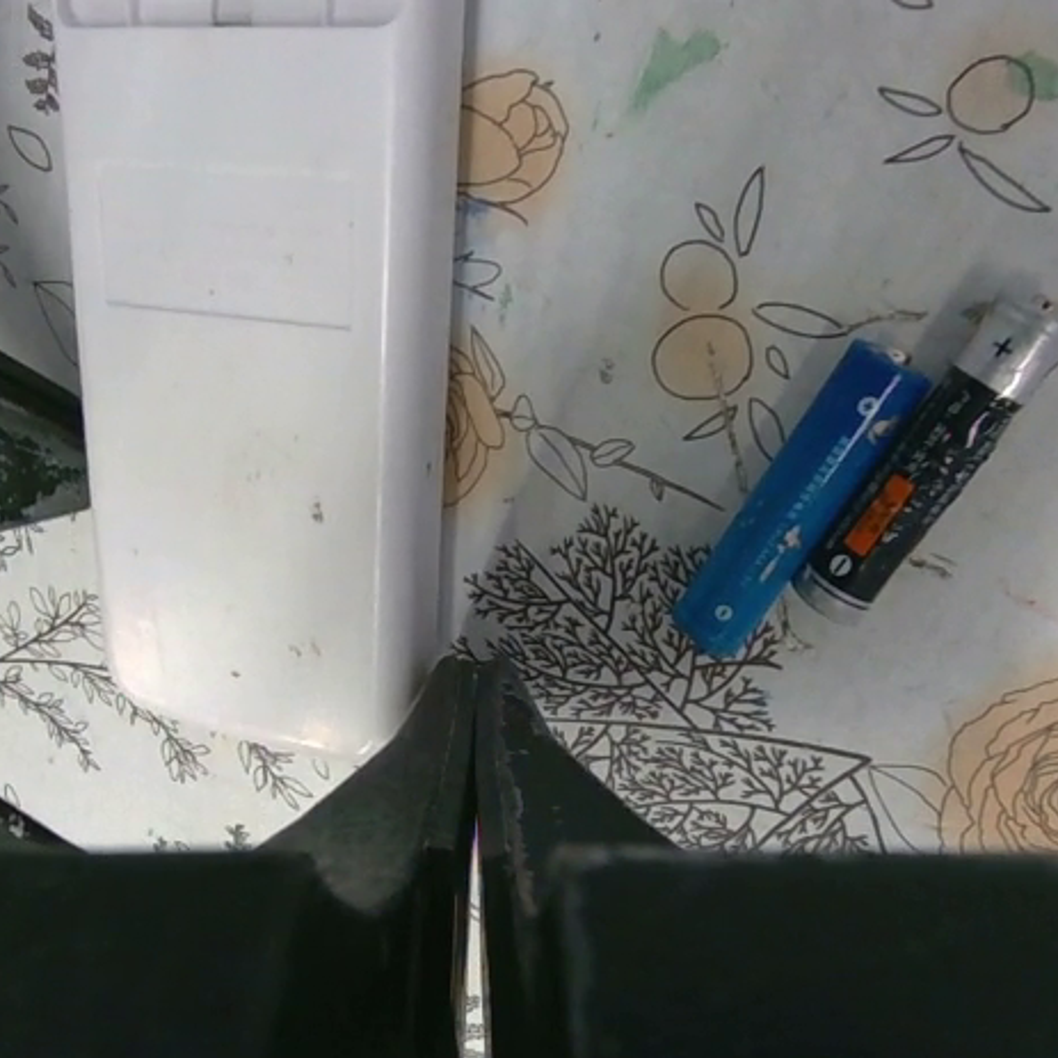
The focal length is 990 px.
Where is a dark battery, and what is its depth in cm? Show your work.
Location: (1020, 343)
Edge pixels: (816, 607), (1050, 302)
Size in pixels = √((1050 - 816)² + (607 - 302)²) = 384 px
Actual size ≈ 4.2 cm
Depth = focal length × actual size / size in pixels = 990 × 4.2 / 384 = 10.8 cm
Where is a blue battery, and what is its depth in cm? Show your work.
Location: (846, 433)
Edge pixels: (700, 645), (901, 353)
Size in pixels = √((901 - 700)² + (645 - 353)²) = 354 px
Actual size ≈ 4.3 cm
Depth = focal length × actual size / size in pixels = 990 × 4.3 / 354 = 12.0 cm
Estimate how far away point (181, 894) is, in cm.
3.3
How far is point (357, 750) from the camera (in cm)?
14.5
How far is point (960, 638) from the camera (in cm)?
12.6
